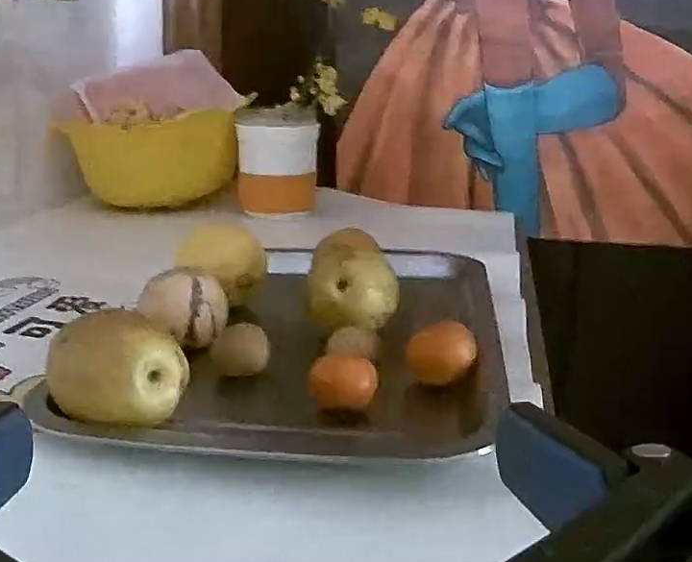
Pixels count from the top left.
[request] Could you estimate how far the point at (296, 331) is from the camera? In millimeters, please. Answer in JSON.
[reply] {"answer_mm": 414}
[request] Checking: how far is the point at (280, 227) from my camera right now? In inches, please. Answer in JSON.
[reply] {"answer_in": 26.3}
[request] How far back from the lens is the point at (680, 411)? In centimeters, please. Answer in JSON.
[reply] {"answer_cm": 105.3}
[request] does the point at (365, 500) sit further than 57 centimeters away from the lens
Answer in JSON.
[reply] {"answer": false}
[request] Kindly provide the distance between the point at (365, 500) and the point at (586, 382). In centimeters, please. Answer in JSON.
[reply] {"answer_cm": 89.9}
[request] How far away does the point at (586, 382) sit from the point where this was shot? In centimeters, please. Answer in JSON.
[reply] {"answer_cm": 107.0}
